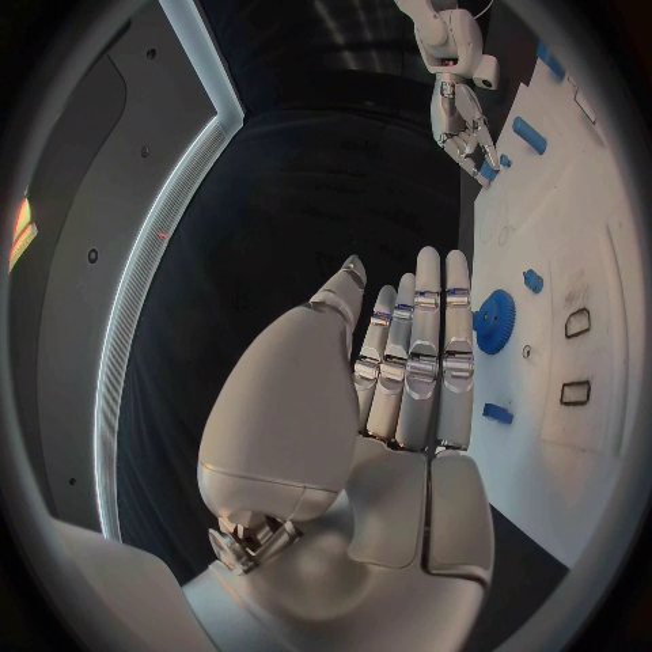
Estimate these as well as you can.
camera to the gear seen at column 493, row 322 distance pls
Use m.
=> The gear seen at column 493, row 322 sits about 0.158 m away.
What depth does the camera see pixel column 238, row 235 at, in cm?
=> Estimated at 73.3 cm.
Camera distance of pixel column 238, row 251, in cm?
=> It's roughly 72.0 cm from the lens.
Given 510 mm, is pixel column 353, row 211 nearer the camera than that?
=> no
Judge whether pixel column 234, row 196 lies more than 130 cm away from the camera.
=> no
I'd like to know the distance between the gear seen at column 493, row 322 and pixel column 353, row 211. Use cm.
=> About 61.5 cm, straight-line.
